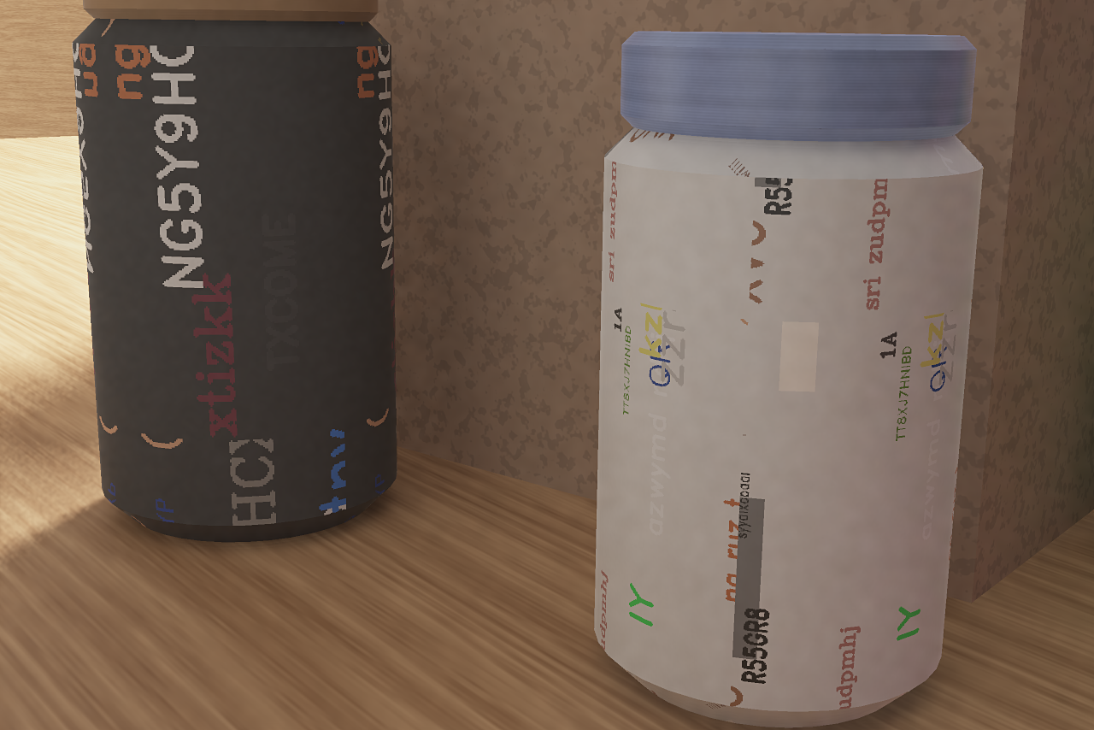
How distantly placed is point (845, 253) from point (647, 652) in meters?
0.073

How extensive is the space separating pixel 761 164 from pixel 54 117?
3.346 m

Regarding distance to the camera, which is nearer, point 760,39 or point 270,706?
point 760,39

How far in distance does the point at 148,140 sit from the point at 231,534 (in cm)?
8.5

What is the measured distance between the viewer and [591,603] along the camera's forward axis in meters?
0.275

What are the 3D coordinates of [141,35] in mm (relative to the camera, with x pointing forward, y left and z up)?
(277, 80, 65)

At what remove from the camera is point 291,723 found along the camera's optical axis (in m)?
0.227

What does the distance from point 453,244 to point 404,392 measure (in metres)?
0.045

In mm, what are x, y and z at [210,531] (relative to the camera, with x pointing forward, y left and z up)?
(300, 72, -36)

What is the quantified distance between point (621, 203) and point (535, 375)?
0.406ft

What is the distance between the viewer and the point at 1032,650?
257 millimetres

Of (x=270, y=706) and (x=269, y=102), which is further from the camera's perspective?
(x=269, y=102)

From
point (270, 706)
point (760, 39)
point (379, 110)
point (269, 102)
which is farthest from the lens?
point (379, 110)

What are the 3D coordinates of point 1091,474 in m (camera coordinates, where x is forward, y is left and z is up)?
(0.327, -0.127, -0.026)

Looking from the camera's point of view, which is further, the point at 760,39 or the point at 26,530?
the point at 26,530

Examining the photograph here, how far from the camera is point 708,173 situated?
205 millimetres

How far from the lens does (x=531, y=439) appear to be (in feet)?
1.128

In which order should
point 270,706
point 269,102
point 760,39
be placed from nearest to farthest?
point 760,39 → point 270,706 → point 269,102

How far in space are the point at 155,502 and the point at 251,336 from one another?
43 mm

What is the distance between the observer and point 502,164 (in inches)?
13.15

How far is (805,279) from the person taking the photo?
0.204 m

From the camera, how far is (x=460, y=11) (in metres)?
0.334

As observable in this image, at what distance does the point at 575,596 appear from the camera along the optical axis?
27.8 centimetres
